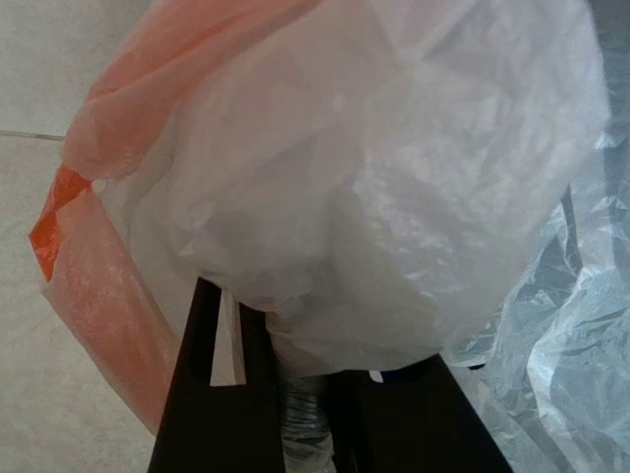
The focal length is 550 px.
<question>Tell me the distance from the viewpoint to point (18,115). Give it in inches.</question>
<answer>The depth is 11.4 inches.</answer>
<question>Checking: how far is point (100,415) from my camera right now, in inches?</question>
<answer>It's roughly 15.8 inches from the lens.</answer>
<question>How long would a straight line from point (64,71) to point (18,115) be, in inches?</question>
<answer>Estimated: 1.4 inches.</answer>
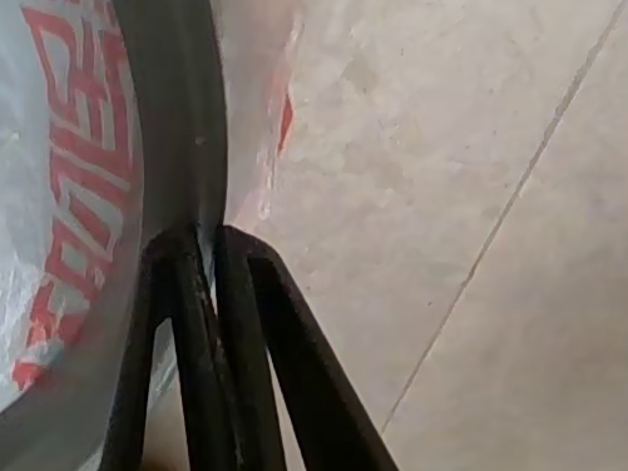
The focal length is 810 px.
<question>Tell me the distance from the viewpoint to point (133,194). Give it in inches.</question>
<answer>The depth is 5.3 inches.</answer>
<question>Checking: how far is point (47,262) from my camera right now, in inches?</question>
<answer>It's roughly 5.7 inches from the lens.</answer>
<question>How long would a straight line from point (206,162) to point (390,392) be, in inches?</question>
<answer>Estimated: 20.7 inches.</answer>
